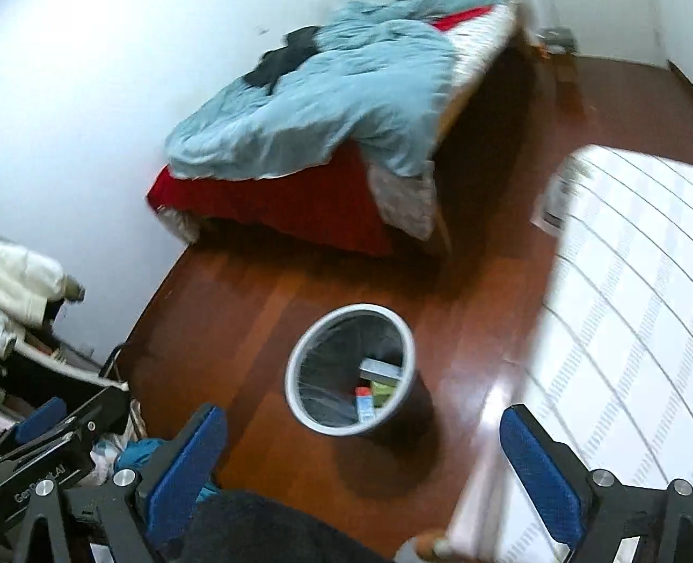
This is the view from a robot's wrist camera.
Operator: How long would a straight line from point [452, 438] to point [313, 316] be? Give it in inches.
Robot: Somewhere around 22.8 in.
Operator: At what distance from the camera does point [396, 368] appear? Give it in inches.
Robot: Depth: 26.6 in.
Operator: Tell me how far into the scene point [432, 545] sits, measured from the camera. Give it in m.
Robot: It's 0.235 m away.
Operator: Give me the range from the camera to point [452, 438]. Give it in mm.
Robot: Point [452, 438] sits about 632 mm away.
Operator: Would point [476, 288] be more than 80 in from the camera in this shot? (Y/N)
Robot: N
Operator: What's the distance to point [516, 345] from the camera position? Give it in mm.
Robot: Roughly 691 mm.
